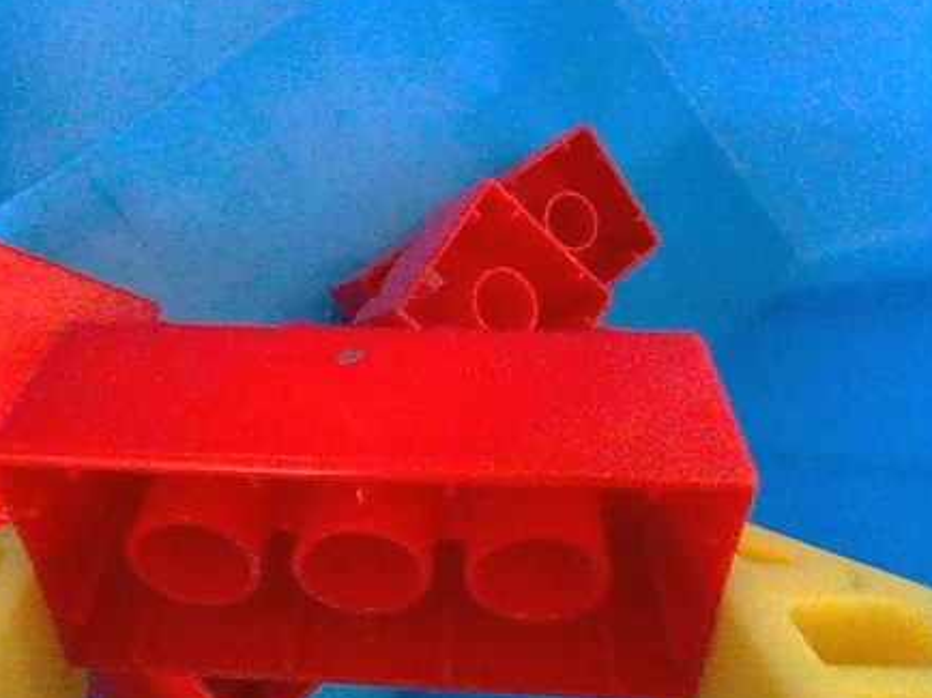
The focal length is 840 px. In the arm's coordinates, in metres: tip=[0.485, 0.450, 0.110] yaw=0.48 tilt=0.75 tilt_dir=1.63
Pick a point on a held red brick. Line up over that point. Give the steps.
Held red brick: at (379, 503)
Spot straight below the gripper: (368, 565)
Gap right in the image ≈ -0.010 m
Gap up in the image ≈ 0.009 m
Image right, in the arm's axes = (cos(yaw), sin(yaw)) = (cos(0.48), sin(0.48)) = (0.887, 0.462)
Image up, in the arm's axes = (-sin(yaw), cos(yaw)) = (-0.462, 0.887)
Move = gap right × image right + gap up × image up = -0.010 × (0.887, 0.462) + 0.009 × (-0.462, 0.887) = (-0.013, 0.003) m
Goal = tip + move = (0.485, 0.450) + (-0.013, 0.003) = (0.472, 0.453) m
Length of the move = √((-0.013)² + 0.003²) = 0.013 m
Lined up already (within 0.02 m)? 0.013 < 0.02, so yes
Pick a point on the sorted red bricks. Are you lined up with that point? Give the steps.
Sorted red bricks: at (507, 258)
Spot straight below the gripper: (368, 565)
Gap right in the image ≈ 0.046 m
Gap up in the image ≈ 0.048 m
Image right, in the arm's axes = (cos(yaw), sin(yaw)) = (cos(0.48), sin(0.48)) = (0.887, 0.462)
Image up, in the arm's axes = (-sin(yaw), cos(yaw)) = (-0.462, 0.887)
Move = gap right × image right + gap up × image up = 0.046 × (0.887, 0.462) + 0.048 × (-0.462, 0.887) = (0.019, 0.064) m
Goal = tip + move = (0.485, 0.450) + (0.019, 0.064) = (0.504, 0.514) m
Length of the move = √(0.019² + 0.064²) = 0.067 m
Lined up (within 0.02 m)? 0.067 ≥ 0.02, so no
